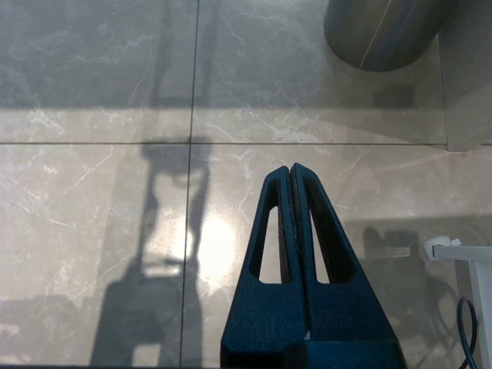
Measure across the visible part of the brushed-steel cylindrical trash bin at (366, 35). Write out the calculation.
Real size: about 19.6 cm
Endpoints: (325, 35), (434, 35)
Size in pixels = 434 - 325 = 109 px
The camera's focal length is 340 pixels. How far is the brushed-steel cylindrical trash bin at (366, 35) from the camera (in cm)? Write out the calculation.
Distance = focal length * real size / size in pixels = 340 * 19.6 / 109 = 61.1 cm
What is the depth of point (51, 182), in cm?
66.3
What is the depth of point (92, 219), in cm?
64.9
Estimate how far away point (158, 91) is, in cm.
68.1
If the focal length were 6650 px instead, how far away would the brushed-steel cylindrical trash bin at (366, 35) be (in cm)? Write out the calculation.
Distance = focal length * real size / size in pixels = 6650 * 19.6 / 109 = 1195.8 cm
